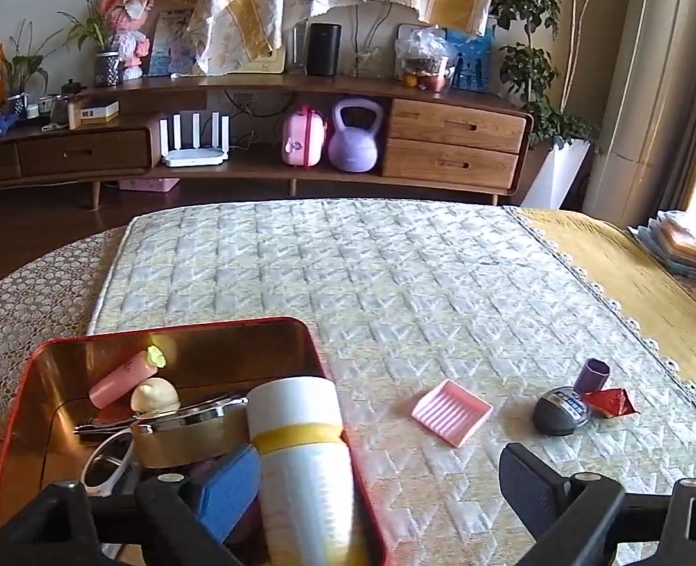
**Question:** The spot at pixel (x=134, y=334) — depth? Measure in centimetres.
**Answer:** About 27.9 cm.

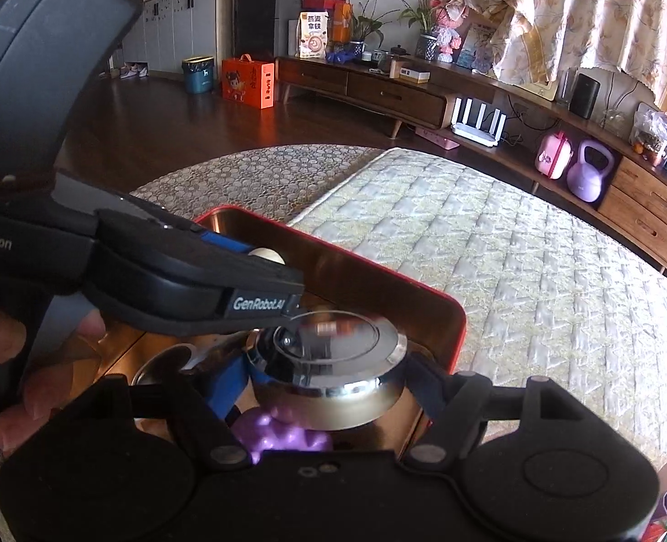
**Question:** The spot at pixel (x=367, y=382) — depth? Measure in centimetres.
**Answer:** About 10.5 cm.

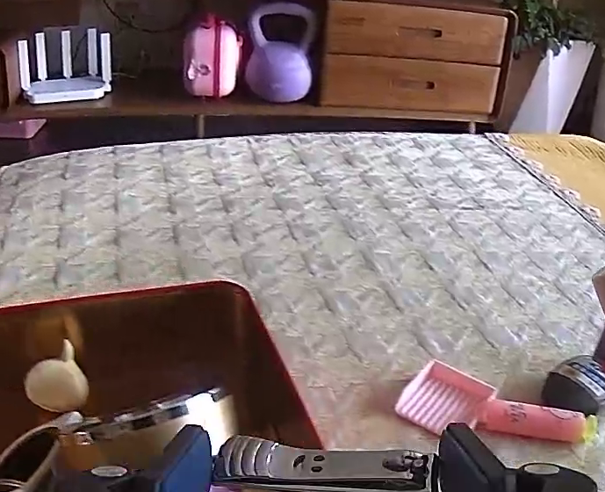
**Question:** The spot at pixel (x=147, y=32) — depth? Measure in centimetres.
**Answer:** About 189.2 cm.

